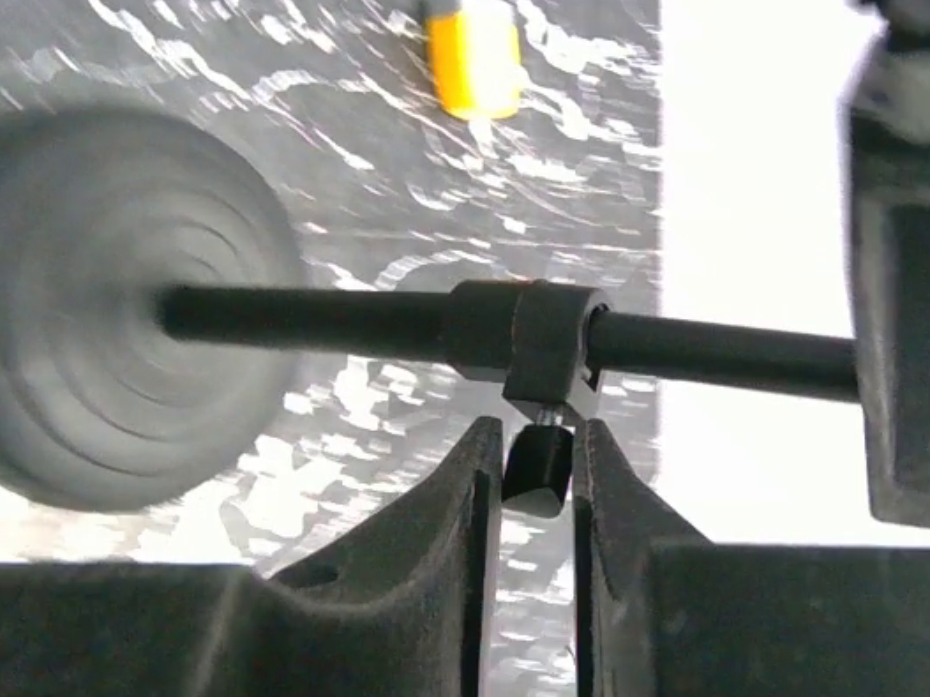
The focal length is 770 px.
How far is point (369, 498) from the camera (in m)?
0.316
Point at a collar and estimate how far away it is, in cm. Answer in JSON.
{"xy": [533, 343], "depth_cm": 14.8}
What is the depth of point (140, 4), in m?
0.217
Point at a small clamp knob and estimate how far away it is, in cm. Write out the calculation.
Position in the image: (537, 472)
Endpoints: (530, 513), (546, 425)
Span in the image = √((546 − 530)² + (513 − 425)²) = 89 px
True span ≈ 1.7 cm
Depth = focal length × true span ÷ span in the image = 770 × 1.7 ÷ 89 = 14.7 cm
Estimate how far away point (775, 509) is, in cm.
65.1
